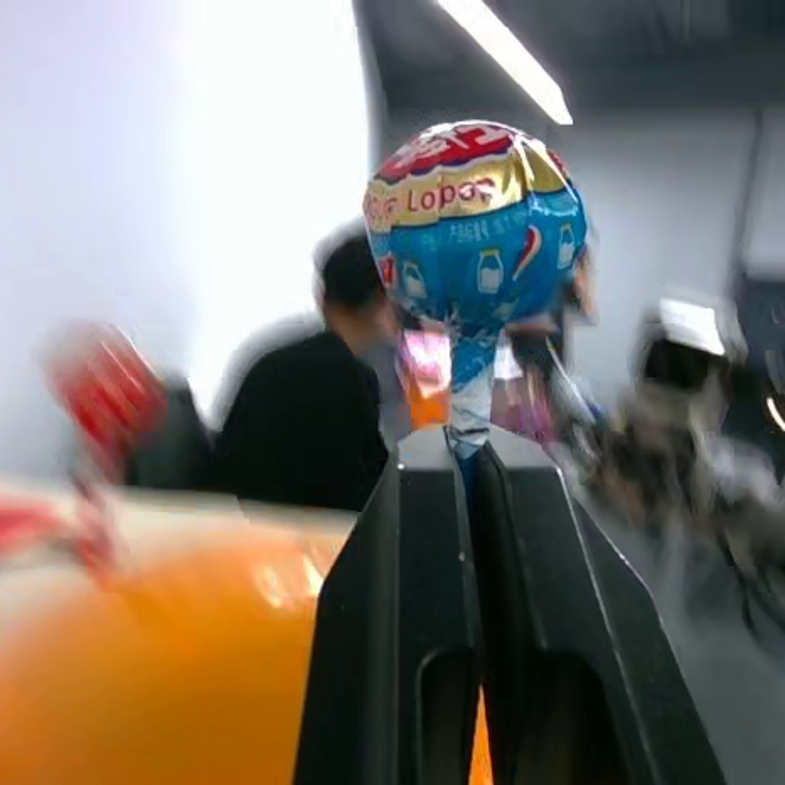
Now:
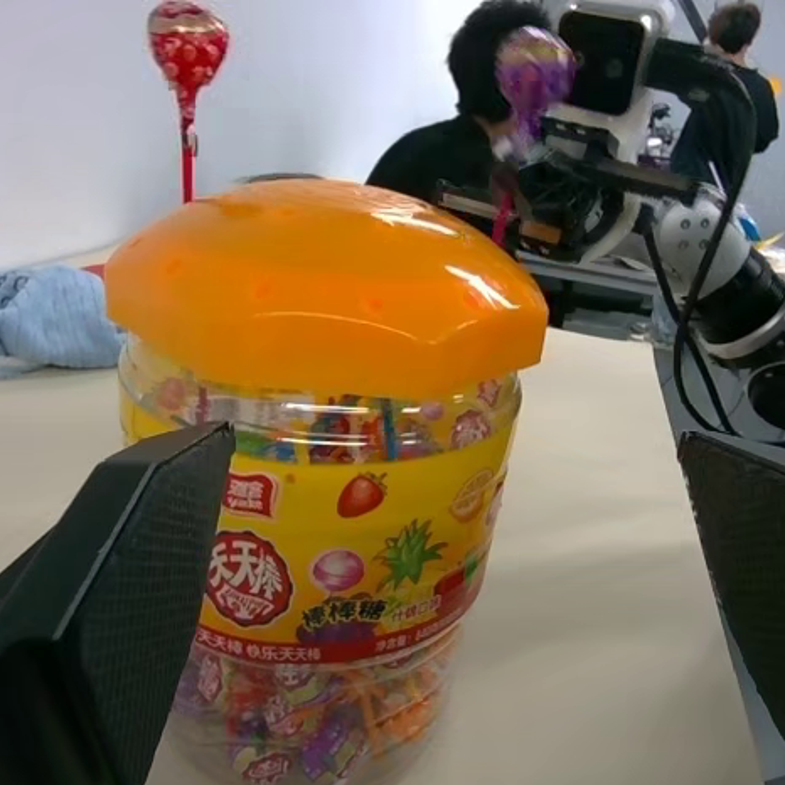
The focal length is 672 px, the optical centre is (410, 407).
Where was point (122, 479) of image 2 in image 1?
on the gripper
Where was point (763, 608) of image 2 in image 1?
on the gripper
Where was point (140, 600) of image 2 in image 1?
on the gripper
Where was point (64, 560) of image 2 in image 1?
on the gripper
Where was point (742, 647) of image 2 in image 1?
on the gripper
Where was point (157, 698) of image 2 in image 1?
on the gripper
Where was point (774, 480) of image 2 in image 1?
on the gripper
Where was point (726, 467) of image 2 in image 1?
on the gripper
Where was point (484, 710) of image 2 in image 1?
out of view
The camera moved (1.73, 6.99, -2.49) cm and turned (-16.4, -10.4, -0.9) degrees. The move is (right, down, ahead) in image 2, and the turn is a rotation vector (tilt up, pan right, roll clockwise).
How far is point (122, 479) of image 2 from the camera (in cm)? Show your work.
Same point in image 1: it moves with the camera, so can't triangulate
Depth ~ 7.3 cm
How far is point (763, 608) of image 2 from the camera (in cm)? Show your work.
Same point in image 1: it moves with the camera, so can't triangulate
Depth ~ 7.9 cm
